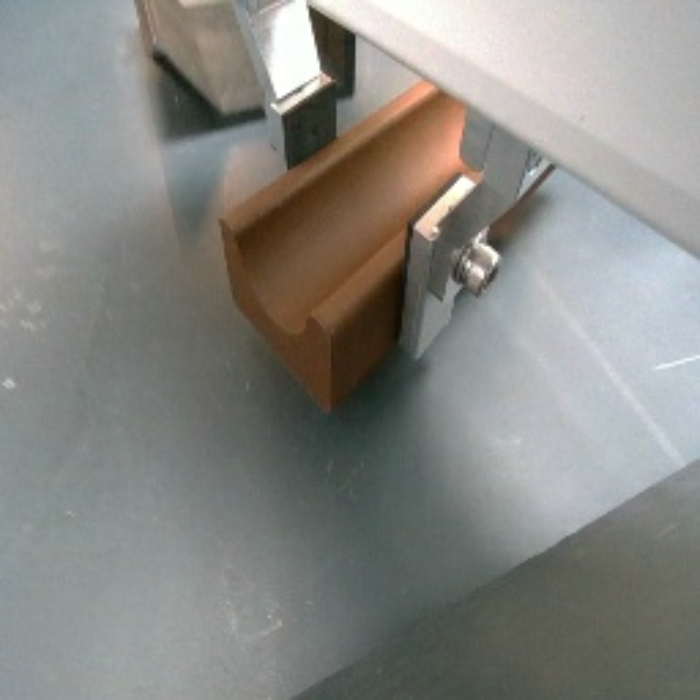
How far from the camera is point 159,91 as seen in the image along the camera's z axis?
0.249 m

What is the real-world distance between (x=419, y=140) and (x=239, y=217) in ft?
0.261

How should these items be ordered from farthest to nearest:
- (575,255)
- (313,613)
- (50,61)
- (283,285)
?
(50,61), (575,255), (283,285), (313,613)

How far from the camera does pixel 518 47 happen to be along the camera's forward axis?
2.59 inches

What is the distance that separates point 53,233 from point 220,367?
0.328 ft

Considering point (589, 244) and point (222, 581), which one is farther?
point (589, 244)

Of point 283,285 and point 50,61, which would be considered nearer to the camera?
point 283,285

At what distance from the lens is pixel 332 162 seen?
0.151 meters

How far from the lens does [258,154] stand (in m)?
0.219

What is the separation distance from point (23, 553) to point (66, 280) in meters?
0.086

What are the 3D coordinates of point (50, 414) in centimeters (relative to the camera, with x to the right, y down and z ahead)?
(-9.7, 1.6, 14.1)

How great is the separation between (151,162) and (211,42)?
9.2 cm

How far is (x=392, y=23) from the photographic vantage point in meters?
0.082

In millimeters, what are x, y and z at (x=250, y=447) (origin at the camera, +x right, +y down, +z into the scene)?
(-29, 23, 137)

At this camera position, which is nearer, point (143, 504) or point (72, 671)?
point (72, 671)

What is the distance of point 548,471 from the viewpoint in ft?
0.441

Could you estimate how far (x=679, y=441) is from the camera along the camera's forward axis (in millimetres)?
141

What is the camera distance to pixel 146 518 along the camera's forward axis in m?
0.125

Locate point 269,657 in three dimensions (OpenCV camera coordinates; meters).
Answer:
(-0.018, 0.059, 0.107)

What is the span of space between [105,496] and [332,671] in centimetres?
7.7

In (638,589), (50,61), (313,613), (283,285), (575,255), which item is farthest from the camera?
(50,61)

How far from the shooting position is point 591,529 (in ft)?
0.388

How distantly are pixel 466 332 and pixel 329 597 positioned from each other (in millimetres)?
89
